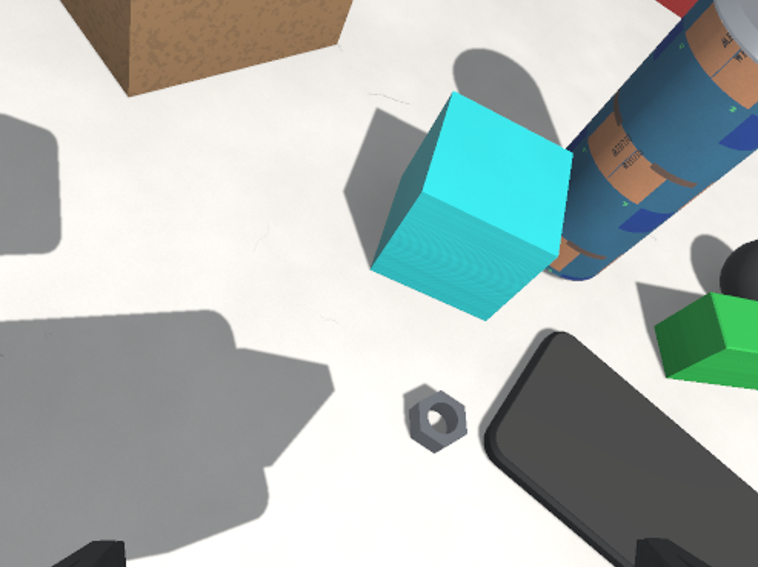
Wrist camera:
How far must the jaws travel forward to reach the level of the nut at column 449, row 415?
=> 13.3 cm
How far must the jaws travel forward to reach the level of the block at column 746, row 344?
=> 16.7 cm
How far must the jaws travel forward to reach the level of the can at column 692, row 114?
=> 12.6 cm
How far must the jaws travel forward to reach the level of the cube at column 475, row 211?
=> 13.1 cm
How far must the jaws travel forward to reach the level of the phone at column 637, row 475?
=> 14.2 cm
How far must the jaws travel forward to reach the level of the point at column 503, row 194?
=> 14.1 cm
